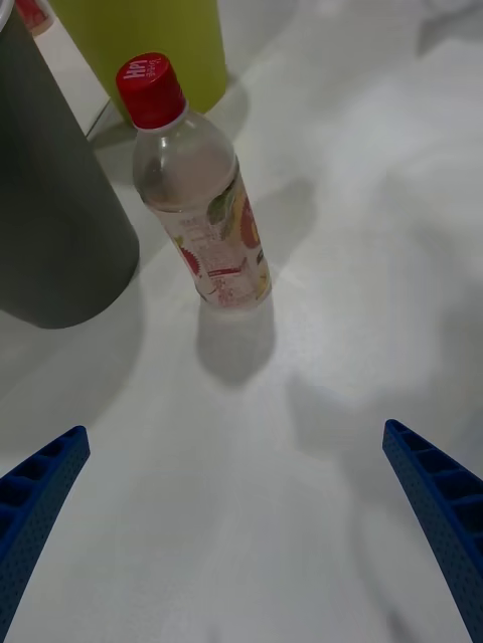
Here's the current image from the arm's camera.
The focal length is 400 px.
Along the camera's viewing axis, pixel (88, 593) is 11.5 inches out.
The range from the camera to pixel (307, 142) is 17.4 inches.
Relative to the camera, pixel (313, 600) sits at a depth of 10.2 inches.
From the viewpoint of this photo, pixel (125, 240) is 15.4 inches away.
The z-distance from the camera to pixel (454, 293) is 12.9 inches.
